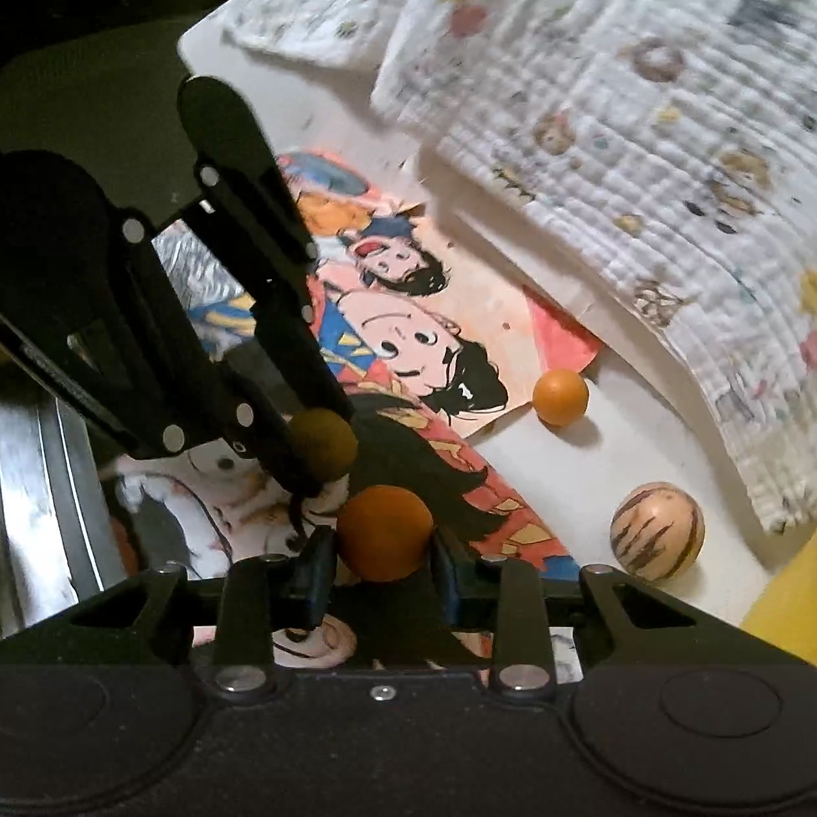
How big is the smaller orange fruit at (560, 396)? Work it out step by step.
Actual size ≈ 3.3 cm
Edge pixels: (560, 369), (560, 426)
Size in pixels = 426 - 369 = 57 px
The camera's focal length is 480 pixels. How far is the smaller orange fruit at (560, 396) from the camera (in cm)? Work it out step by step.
Distance from the camera = focal length · actual size / size in pixels = 480 · 3.3 / 57 = 27.8 cm
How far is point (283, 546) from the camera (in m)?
0.172
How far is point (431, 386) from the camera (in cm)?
26.8
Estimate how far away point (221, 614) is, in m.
0.073
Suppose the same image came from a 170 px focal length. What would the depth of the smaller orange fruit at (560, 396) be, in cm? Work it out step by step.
Distance from the camera = focal length · actual size / size in pixels = 170 · 3.3 / 57 = 9.8 cm
